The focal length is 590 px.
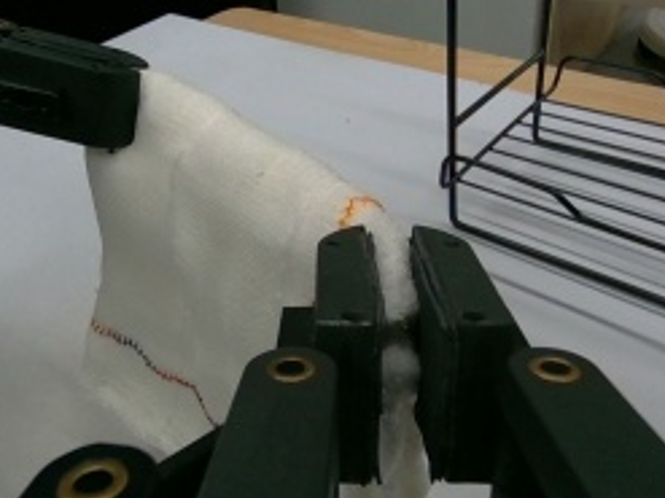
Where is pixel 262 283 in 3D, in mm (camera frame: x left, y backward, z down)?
(18, -148, 9)

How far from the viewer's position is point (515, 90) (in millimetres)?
490

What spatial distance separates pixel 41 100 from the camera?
0.525 feet

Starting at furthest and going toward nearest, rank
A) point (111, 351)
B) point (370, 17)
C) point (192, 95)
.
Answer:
point (370, 17), point (111, 351), point (192, 95)

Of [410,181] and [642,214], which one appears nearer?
[642,214]

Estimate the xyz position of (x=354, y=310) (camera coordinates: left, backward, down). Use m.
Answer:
(-0.003, -0.078, 0.008)

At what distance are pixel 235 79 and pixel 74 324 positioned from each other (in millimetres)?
292

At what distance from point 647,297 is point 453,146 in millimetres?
117

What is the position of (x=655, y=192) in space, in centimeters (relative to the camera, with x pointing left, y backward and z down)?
(-18.8, -33.6, -3.3)

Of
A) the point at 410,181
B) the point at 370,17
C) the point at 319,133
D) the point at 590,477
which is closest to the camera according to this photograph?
the point at 590,477

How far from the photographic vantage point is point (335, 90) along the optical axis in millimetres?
483

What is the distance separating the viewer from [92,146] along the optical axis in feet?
0.56

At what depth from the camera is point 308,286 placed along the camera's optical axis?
0.13 m

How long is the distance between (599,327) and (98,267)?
269mm

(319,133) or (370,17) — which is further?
(370,17)

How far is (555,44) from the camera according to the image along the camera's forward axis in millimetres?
1528

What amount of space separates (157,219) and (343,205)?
80 millimetres

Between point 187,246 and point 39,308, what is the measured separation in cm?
19.2

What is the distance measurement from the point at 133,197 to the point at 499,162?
261 millimetres

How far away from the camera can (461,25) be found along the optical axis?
5.109ft

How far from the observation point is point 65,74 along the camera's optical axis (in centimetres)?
15.8

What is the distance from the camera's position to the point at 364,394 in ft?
0.25
